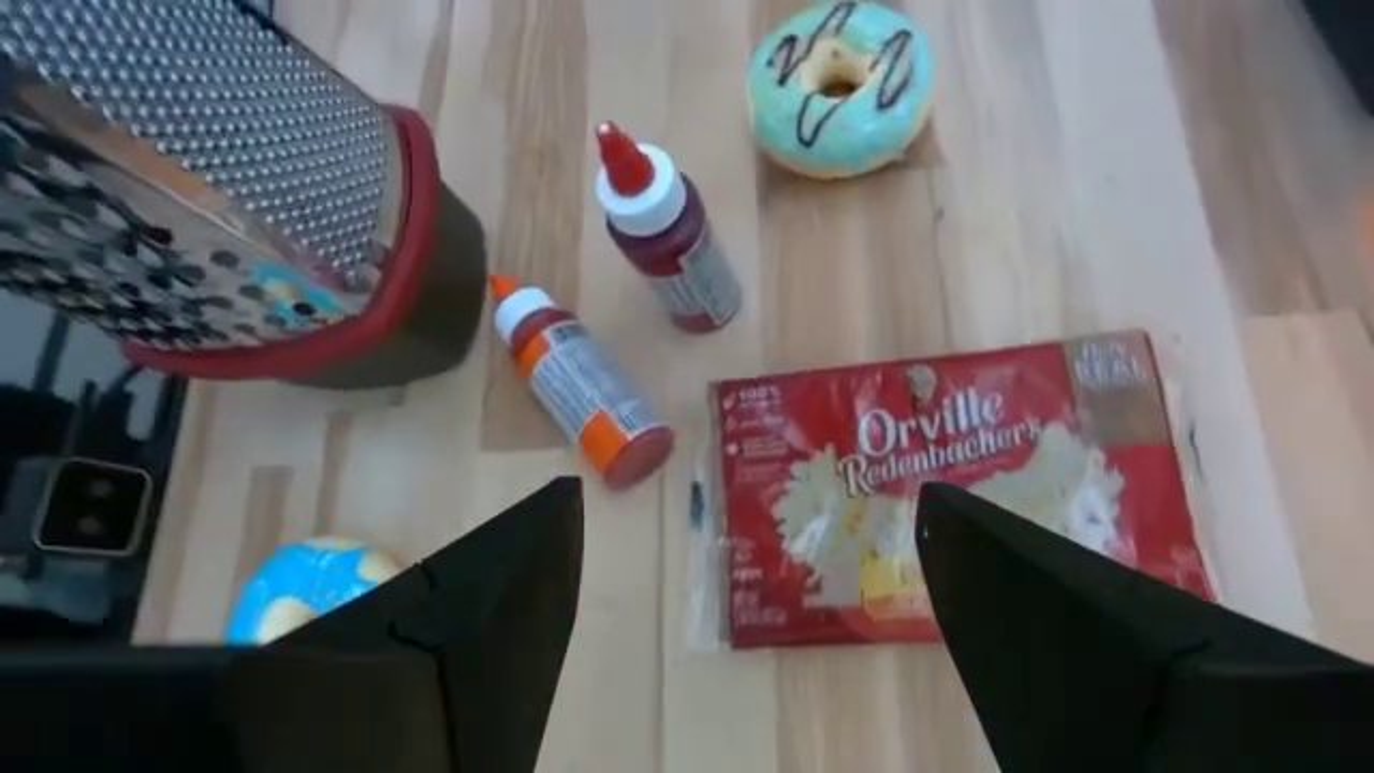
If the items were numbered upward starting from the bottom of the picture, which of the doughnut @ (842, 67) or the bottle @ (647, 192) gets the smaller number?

the bottle

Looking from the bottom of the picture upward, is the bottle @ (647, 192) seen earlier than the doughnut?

yes

